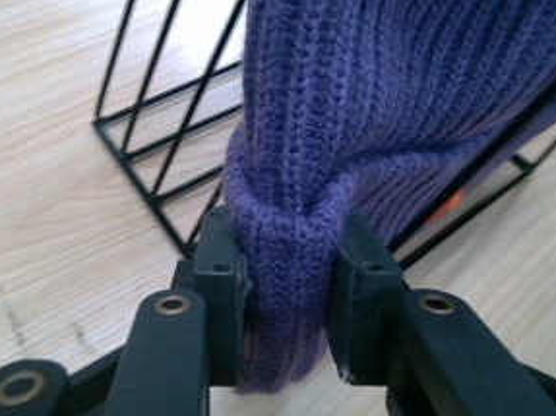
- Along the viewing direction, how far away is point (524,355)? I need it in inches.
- 7.6 in.
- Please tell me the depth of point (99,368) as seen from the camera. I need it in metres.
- 0.065 m from the camera.
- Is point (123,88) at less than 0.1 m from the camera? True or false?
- False
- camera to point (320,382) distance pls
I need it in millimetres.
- The depth is 173 mm.
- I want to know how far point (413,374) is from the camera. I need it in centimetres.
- Looks like 6.9 cm.
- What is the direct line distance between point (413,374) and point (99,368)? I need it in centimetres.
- It's about 5.0 cm.
